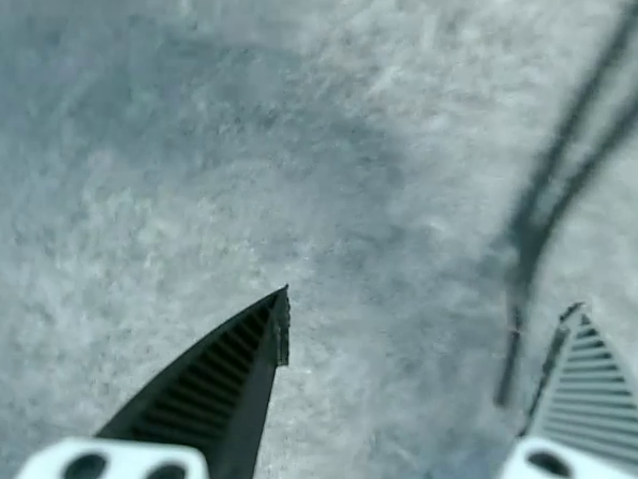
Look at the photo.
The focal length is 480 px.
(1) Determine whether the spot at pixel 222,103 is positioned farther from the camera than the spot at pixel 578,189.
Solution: yes
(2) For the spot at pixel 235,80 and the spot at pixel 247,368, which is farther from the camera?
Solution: The spot at pixel 235,80.
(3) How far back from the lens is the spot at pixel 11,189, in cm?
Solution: Depth: 22.3cm.
